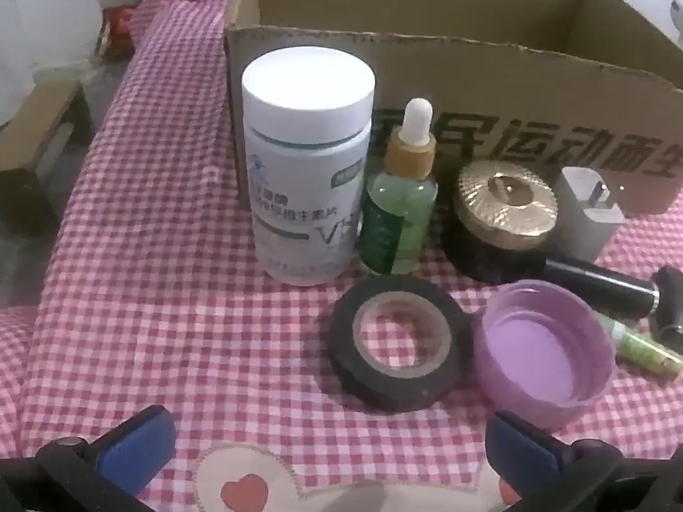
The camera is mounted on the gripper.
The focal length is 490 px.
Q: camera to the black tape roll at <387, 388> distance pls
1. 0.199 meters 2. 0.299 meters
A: 1.
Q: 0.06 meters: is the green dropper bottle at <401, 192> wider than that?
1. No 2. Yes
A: 1.
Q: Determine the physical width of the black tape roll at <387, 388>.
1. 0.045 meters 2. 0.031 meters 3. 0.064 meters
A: 3.
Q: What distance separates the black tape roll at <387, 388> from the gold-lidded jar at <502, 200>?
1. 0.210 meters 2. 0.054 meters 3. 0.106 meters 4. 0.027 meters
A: 3.
